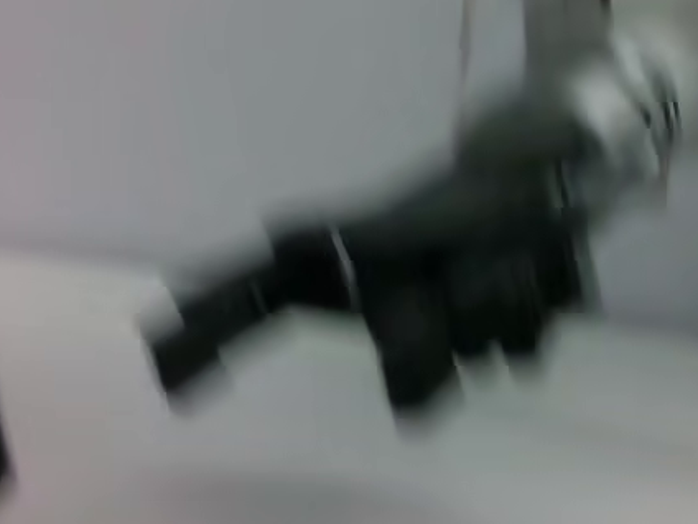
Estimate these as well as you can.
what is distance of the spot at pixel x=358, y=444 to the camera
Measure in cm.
57cm
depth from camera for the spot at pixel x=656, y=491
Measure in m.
0.55m
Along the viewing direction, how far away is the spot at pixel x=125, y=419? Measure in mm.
578mm
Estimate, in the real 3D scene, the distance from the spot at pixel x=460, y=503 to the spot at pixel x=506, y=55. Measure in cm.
37cm
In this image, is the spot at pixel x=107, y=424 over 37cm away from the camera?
yes
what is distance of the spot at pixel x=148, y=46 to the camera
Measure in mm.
787mm
